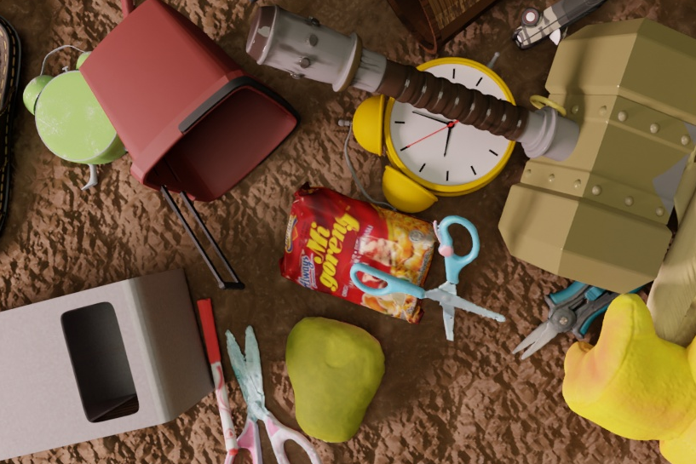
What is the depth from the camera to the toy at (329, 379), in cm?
67.6
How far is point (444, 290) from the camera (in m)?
0.613
